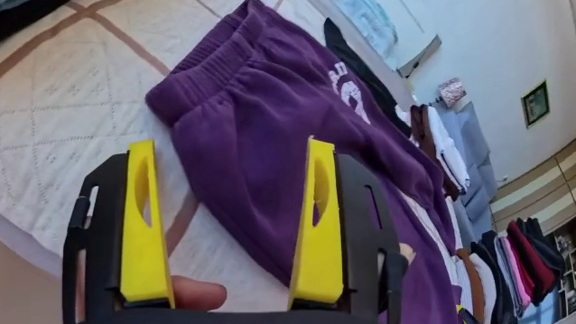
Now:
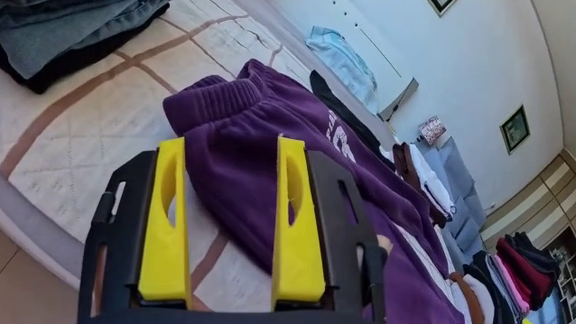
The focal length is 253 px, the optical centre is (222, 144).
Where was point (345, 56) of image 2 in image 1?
[365, 5]
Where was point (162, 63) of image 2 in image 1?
[126, 11]
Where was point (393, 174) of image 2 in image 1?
[408, 141]
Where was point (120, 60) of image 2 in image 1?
[70, 13]
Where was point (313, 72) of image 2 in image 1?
[327, 20]
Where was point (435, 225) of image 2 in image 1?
[447, 196]
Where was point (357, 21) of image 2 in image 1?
out of view
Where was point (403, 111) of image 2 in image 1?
[423, 68]
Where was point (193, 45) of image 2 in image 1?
out of view
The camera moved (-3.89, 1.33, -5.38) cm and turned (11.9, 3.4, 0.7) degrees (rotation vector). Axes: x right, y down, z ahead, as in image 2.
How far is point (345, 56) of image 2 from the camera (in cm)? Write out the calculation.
Same point in image 1: (365, 5)
Lens distortion: too large to triangulate
Depth: about 162.4 cm
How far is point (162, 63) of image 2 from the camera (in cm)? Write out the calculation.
Same point in image 1: (126, 11)
Lens distortion: too large to triangulate
Depth: about 29.6 cm
